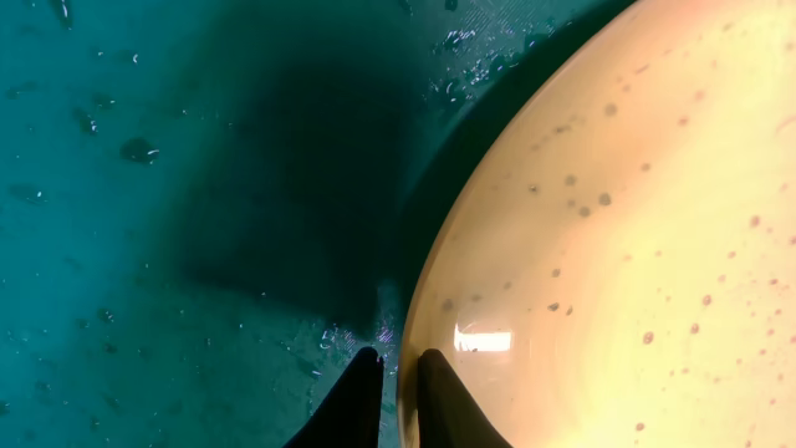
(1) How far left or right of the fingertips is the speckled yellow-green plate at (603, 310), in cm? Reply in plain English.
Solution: The TCP must translate sideways to align with the speckled yellow-green plate at (603, 310), by 5.5 centimetres to the right.
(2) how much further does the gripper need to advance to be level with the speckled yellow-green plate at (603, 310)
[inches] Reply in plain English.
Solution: The approach depth from the fingertips to the speckled yellow-green plate at (603, 310) is about 0.6 inches.
